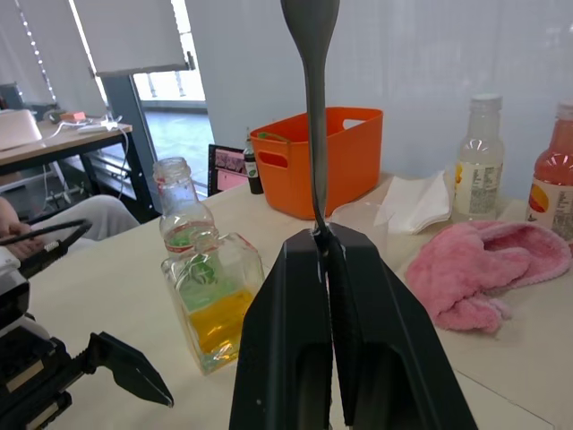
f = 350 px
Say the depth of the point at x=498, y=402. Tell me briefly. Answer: Somewhere near 29 cm.
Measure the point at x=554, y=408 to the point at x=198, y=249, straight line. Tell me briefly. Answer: Close to 34 cm.
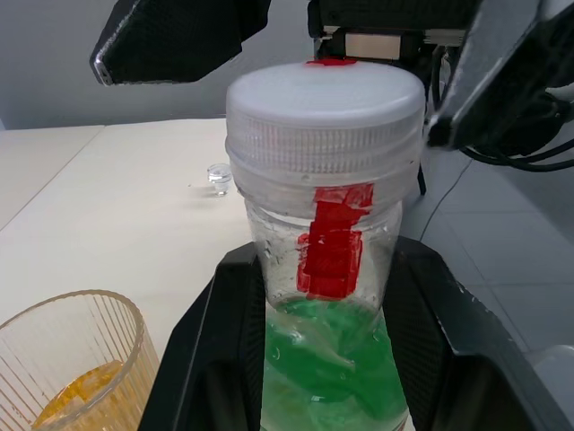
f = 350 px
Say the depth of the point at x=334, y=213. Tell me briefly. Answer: Somewhere near 6 cm.
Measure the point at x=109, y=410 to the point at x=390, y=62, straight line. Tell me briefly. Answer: Close to 15 cm.
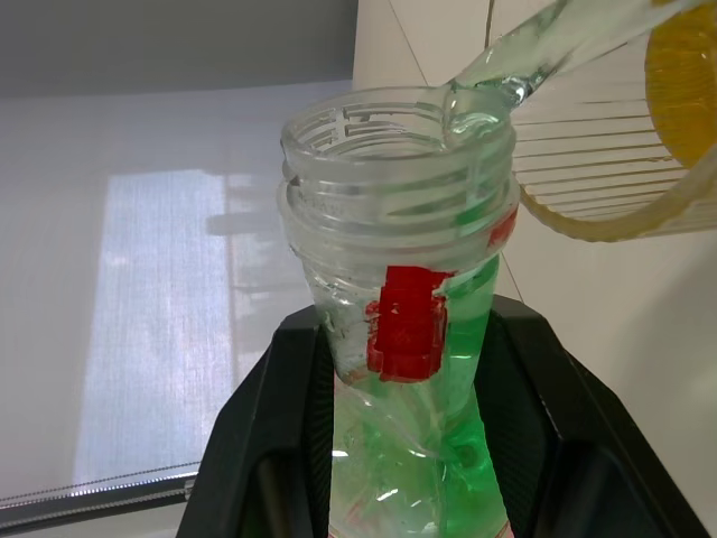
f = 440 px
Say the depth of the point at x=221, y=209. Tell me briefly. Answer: Somewhere near 84 cm.
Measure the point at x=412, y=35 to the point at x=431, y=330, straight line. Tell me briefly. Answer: Close to 45 cm.
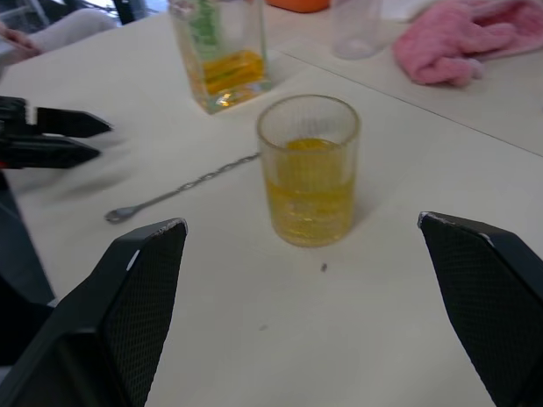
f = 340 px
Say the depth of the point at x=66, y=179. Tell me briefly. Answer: Somewhere near 36 cm.
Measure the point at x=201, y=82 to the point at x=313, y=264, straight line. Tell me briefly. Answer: Close to 25 cm.
